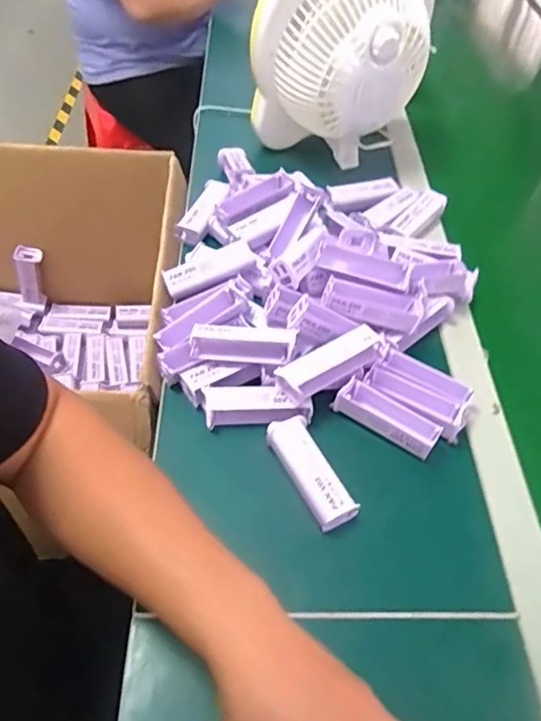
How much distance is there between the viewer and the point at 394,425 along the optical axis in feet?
1.686

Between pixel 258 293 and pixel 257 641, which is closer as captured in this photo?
pixel 257 641

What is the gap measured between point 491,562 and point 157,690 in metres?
0.284

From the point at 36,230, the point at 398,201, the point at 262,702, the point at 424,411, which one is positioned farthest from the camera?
the point at 36,230

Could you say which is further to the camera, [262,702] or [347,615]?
[347,615]

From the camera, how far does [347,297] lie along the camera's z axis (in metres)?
0.558

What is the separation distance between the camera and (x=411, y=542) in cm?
47.2

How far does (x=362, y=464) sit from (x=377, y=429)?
0.036m

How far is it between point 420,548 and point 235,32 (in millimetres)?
1140

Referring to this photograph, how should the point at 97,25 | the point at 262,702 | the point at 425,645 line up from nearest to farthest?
the point at 262,702, the point at 425,645, the point at 97,25

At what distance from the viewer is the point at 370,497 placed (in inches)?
19.65

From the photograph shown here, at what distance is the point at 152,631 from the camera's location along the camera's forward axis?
16.38 inches

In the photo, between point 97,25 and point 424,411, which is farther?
point 97,25

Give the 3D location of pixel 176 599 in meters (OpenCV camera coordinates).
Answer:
(-0.058, 0.148, 0.339)

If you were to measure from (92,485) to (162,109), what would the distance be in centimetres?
123.9

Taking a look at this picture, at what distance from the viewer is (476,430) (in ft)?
1.811

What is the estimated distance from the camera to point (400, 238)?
69.1cm

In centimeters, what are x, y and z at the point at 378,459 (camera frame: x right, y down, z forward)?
(10.3, 9.5, 52.5)

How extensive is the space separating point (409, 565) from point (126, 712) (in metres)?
0.242

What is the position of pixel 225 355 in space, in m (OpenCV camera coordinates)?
(-0.044, -0.004, 0.543)

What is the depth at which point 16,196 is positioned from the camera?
852 mm

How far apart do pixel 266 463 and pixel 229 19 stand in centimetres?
106.1

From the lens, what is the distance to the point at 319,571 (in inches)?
17.67
